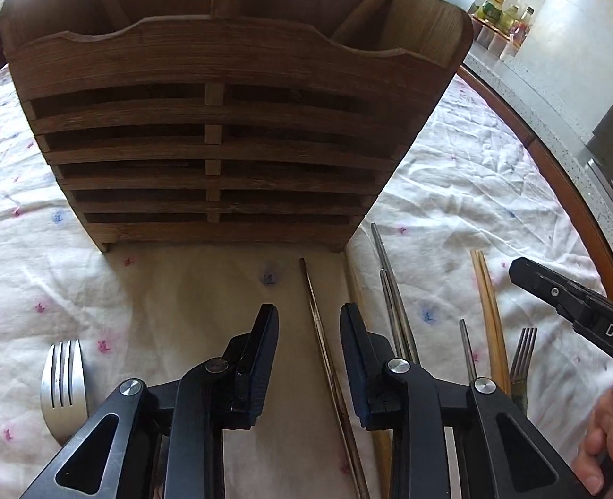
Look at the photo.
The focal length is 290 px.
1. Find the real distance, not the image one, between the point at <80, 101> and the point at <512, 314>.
0.267 m
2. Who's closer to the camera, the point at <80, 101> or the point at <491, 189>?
the point at <80, 101>
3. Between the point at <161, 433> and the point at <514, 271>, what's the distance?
0.207 m
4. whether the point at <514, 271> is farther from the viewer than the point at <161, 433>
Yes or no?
yes
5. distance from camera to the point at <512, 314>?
0.174 m
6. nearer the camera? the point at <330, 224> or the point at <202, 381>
the point at <202, 381>
